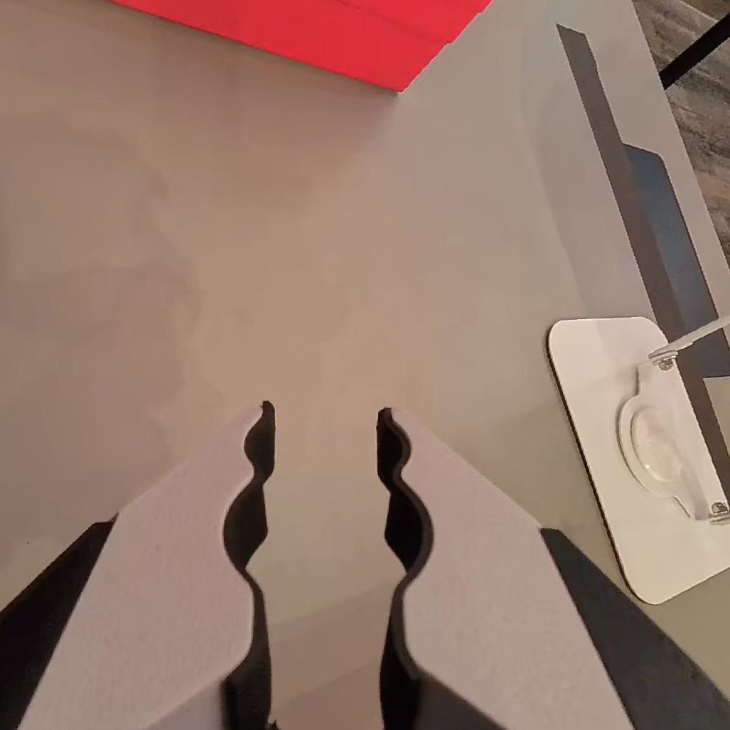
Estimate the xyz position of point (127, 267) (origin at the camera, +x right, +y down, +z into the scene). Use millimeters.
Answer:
(-122, -45, 297)

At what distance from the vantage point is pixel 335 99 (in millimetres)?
437

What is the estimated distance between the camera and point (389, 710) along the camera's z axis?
10.00 inches

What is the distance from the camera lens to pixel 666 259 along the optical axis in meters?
0.622

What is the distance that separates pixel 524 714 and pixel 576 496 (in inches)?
15.08

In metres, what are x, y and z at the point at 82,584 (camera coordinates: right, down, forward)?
(-0.041, 0.032, 0.075)

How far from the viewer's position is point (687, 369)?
0.567m

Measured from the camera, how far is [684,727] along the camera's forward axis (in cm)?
6.1

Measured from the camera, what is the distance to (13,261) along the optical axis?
10.50 inches

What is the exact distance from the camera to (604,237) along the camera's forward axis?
1.869ft

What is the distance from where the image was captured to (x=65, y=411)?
0.250 metres

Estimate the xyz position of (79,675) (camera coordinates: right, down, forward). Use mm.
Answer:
(-35, 38, 61)

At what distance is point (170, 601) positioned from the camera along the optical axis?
7.3cm
